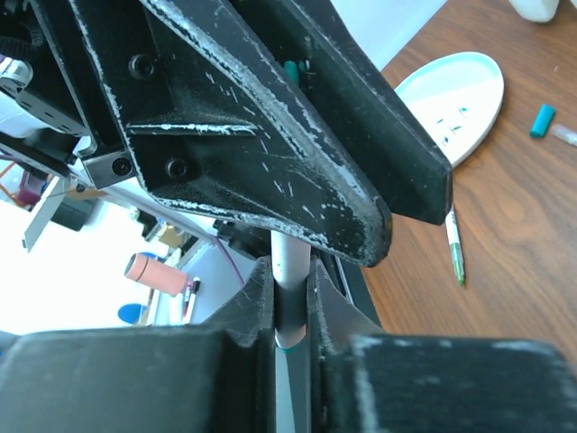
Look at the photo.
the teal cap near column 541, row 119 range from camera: 34.1 centimetres
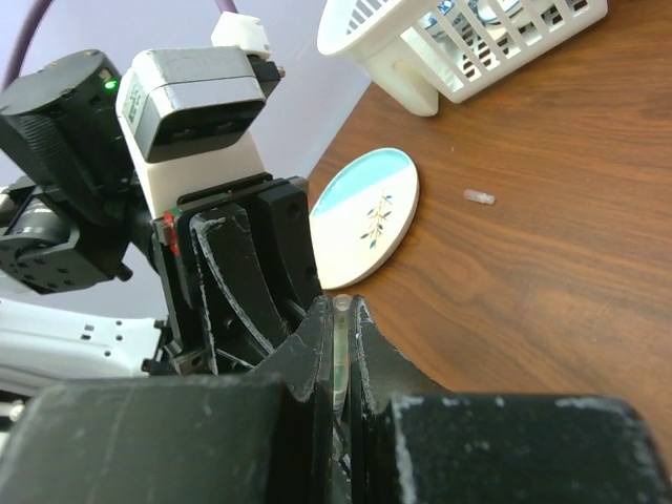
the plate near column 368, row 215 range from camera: 52.6 centimetres
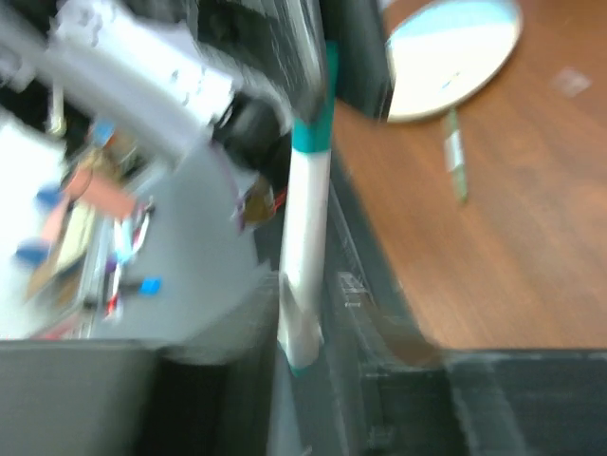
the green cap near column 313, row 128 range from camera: 10.5 centimetres
